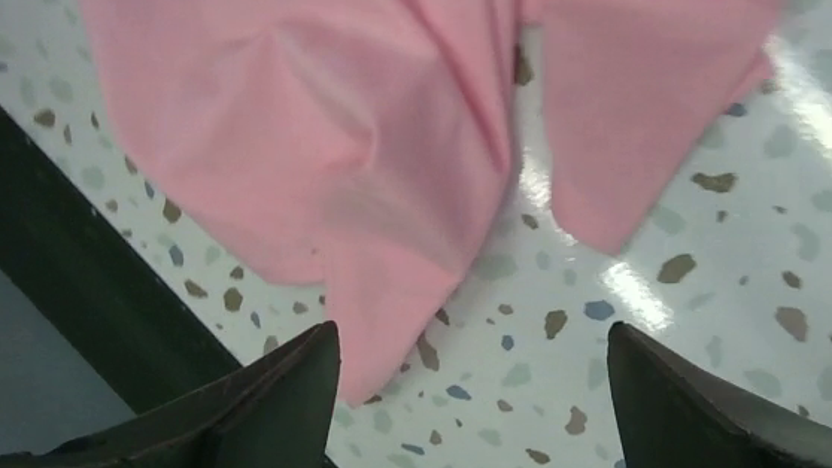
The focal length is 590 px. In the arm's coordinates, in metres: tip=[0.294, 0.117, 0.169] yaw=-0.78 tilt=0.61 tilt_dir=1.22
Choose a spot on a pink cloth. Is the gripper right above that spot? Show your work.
Pink cloth: at (304, 55)
Spot straight below the gripper: (567, 201)
Offset right in the image ≈ -0.146 m
Offset up in the image ≈ 0.072 m
Image right, in the arm's axes = (cos(yaw), sin(yaw)) = (cos(-0.78), sin(-0.78)) = (0.711, -0.703)
Image up, in the arm's axes = (-sin(yaw), cos(yaw)) = (0.703, 0.711)
Move = offset right × image right + offset up × image up = -0.146 × (0.711, -0.703) + 0.072 × (0.703, 0.711) = (-0.053, 0.154) m
Goal = tip + move = (0.294, 0.117) + (-0.053, 0.154) = (0.241, 0.271) m
Distance to move = √((-0.053)² + 0.154²) = 0.163 m
Lined up (within 0.02 m)? 0.163 ≥ 0.02, so no
